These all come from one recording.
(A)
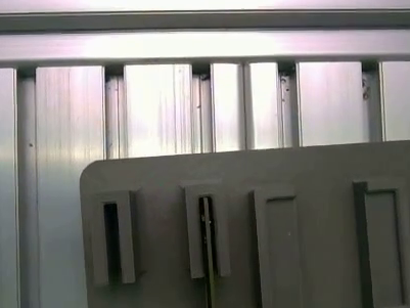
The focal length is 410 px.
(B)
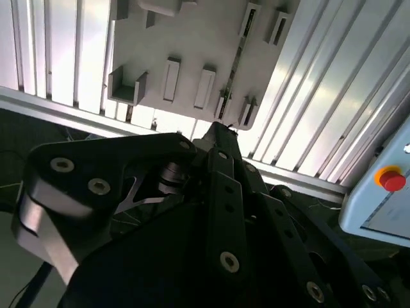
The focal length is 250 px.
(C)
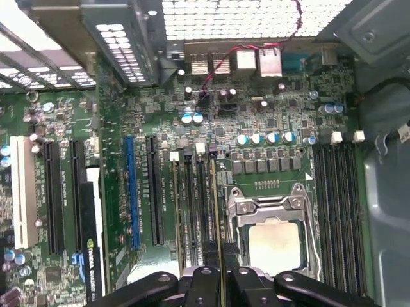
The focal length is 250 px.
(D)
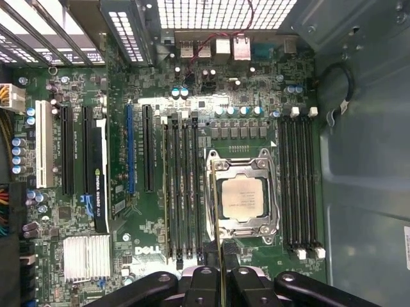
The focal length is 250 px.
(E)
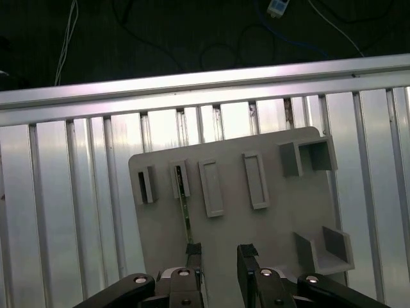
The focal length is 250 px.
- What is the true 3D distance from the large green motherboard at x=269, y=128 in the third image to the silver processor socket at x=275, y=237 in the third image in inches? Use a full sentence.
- Taking depth into account, the large green motherboard at x=269, y=128 in the third image and the silver processor socket at x=275, y=237 in the third image are 3.7 inches apart.
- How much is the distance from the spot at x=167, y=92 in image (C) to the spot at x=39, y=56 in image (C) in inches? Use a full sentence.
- The 3D distance between the spot at x=167, y=92 in image (C) and the spot at x=39, y=56 in image (C) comes to 3.7 inches.
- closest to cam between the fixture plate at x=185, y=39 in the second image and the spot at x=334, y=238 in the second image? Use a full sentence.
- When the fixture plate at x=185, y=39 in the second image and the spot at x=334, y=238 in the second image are compared by distance to the camera, the closer is the spot at x=334, y=238 in the second image.
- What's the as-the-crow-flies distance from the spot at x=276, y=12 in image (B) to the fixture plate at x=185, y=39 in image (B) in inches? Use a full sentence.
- The Euclidean distance from the spot at x=276, y=12 in image (B) to the fixture plate at x=185, y=39 in image (B) measures 4.4 inches.
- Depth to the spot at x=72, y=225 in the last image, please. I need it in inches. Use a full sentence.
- The estimated depth of the spot at x=72, y=225 in the last image from the camera is 10.6 inches.
